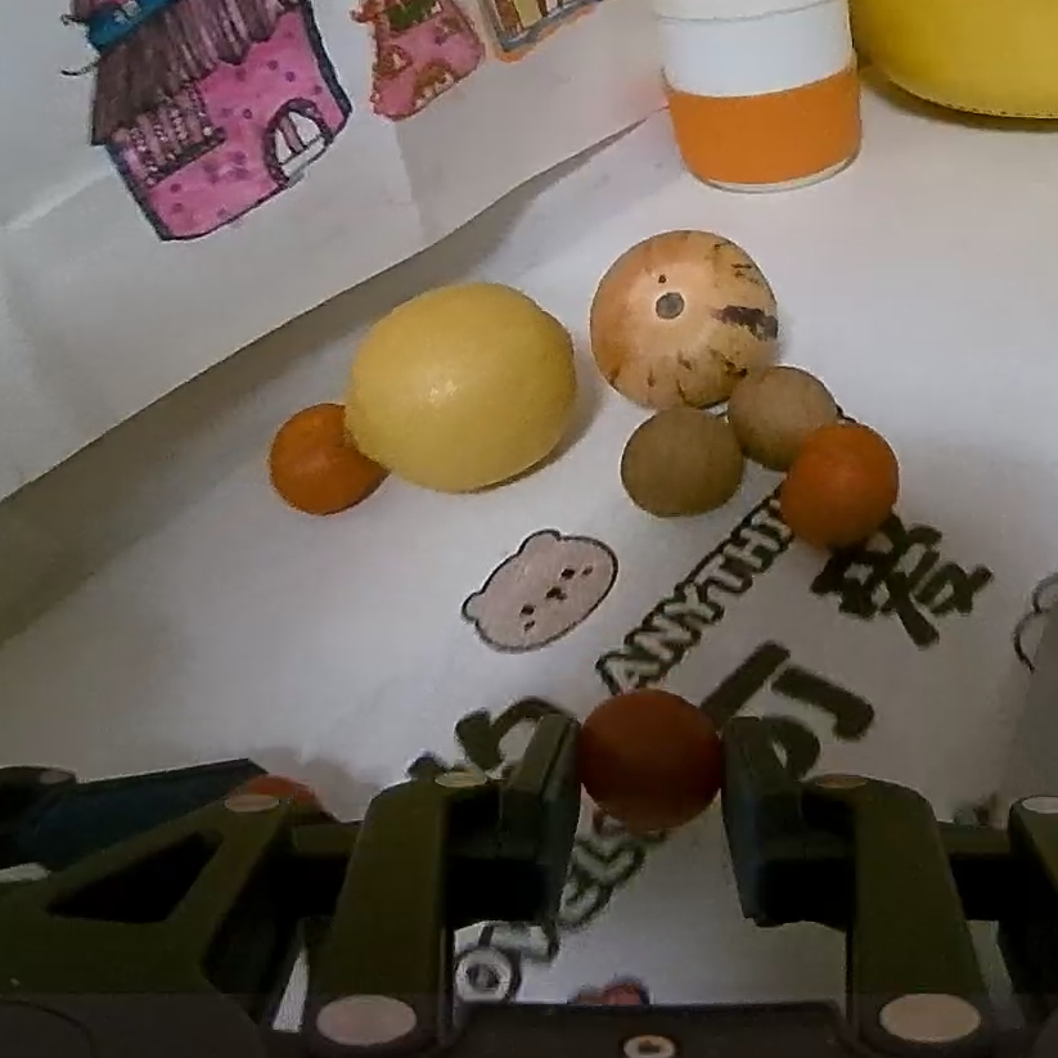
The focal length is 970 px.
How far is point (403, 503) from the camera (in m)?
0.27
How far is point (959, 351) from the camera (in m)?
0.28
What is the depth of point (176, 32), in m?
0.23
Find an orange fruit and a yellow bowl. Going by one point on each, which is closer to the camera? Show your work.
Orange fruit: at (842, 481), depth: about 20.9 cm
Yellow bowl: at (971, 17), depth: about 33.4 cm
Depths: 20.9 < 33.4
Answer: orange fruit
